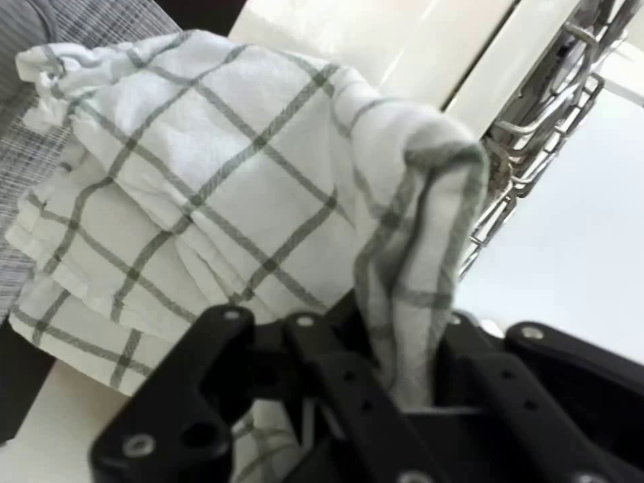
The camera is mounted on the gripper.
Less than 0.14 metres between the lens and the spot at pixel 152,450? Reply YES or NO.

YES

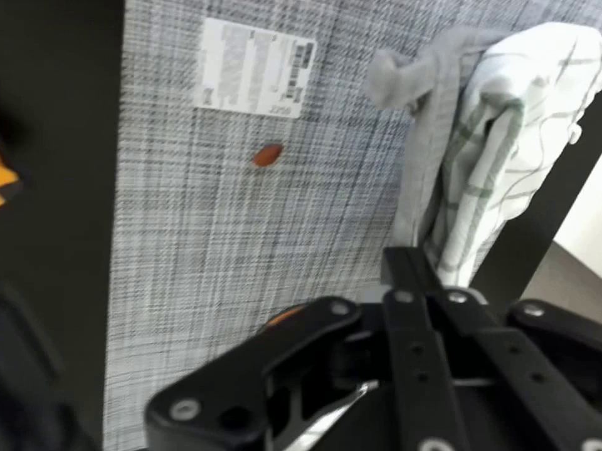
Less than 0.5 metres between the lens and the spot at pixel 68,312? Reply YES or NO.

YES

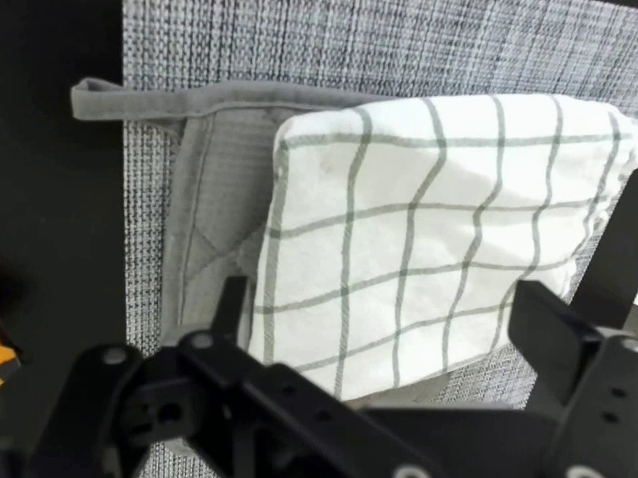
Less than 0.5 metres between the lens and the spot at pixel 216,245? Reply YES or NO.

YES

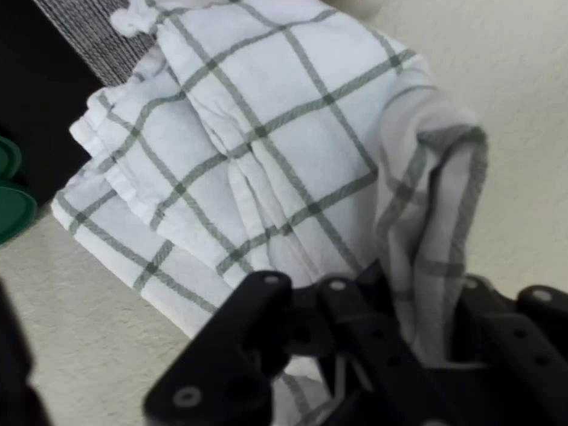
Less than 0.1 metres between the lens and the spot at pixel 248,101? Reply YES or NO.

NO

